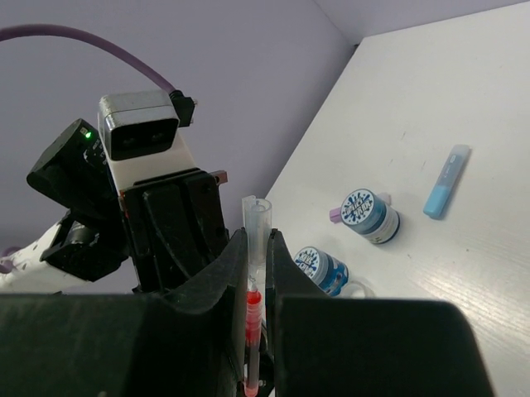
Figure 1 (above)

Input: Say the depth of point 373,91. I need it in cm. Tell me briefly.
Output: 70.6 cm from the camera.
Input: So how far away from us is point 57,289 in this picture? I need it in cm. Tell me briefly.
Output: About 35.3 cm.
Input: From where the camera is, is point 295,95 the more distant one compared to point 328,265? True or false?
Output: true
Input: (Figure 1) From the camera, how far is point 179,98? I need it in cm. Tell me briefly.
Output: I'd estimate 20.9 cm.
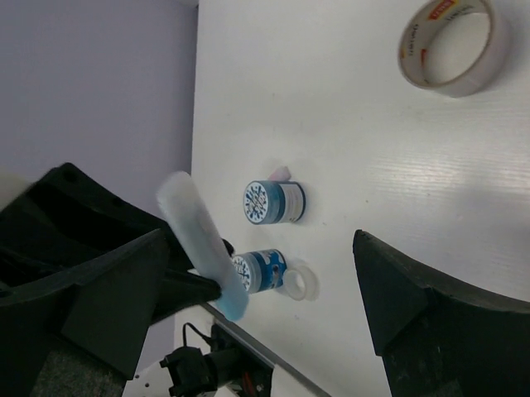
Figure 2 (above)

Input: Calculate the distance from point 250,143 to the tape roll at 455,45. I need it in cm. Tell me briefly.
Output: About 35.5 cm, straight-line.
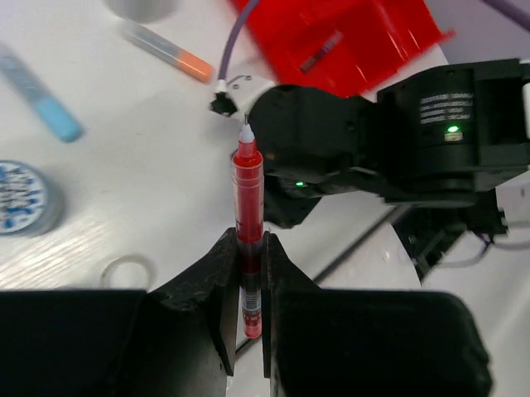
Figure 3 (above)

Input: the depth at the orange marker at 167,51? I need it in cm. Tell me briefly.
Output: 39.6 cm.
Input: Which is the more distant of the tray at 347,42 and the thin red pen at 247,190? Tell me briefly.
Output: My answer is the tray.
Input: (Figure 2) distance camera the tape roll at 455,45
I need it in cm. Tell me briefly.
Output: Somewhere near 31.9 cm.
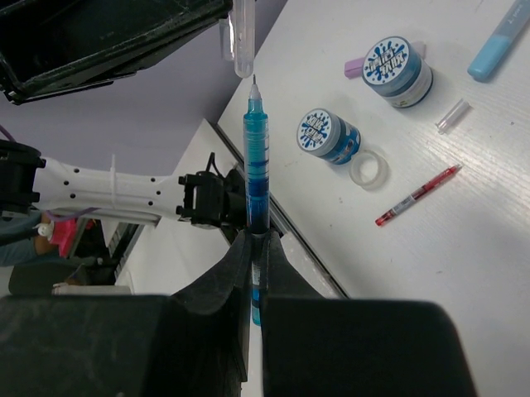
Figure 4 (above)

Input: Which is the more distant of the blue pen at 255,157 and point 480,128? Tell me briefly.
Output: Farther: point 480,128
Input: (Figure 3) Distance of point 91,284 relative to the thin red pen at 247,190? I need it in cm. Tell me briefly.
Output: About 31.0 cm.
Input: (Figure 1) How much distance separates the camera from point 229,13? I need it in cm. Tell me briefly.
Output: Close to 72.9 cm.
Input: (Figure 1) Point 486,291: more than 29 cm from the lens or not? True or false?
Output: true
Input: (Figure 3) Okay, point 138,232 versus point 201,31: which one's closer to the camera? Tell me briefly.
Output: Pretty sure it's point 138,232.
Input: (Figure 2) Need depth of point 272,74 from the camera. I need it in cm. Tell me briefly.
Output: About 54.5 cm from the camera.
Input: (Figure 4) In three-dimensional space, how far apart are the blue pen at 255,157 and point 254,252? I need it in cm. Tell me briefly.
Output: I get 3.4 cm.
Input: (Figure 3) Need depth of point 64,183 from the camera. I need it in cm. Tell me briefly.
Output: It's roughly 34.3 cm from the lens.
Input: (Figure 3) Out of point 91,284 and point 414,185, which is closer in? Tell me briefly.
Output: Point 414,185 is closer.
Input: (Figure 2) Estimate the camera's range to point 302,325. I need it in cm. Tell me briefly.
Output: Point 302,325 sits about 49.3 cm away.
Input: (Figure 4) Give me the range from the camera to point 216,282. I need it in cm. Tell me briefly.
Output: 8.7 cm, roughly.
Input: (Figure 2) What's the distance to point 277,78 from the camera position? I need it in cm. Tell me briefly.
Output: Roughly 53.3 cm.
